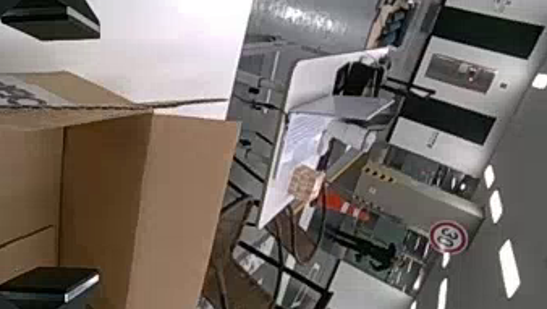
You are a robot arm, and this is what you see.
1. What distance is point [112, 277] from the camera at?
11.3 inches
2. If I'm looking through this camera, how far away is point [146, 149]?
9.9 inches
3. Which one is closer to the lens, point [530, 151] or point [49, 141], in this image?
point [49, 141]
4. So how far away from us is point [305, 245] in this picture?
89.9 inches
